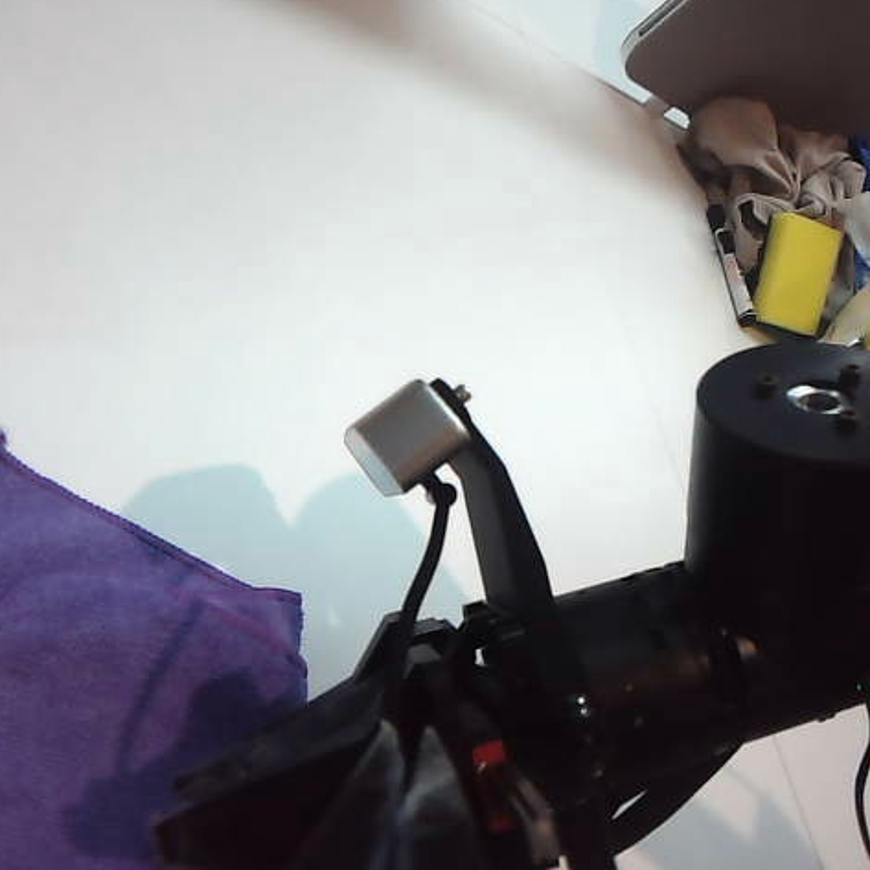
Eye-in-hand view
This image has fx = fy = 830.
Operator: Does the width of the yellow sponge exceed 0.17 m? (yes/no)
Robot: no
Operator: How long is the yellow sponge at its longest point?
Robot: 0.104 m
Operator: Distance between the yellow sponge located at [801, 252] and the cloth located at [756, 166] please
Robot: 0.102 m
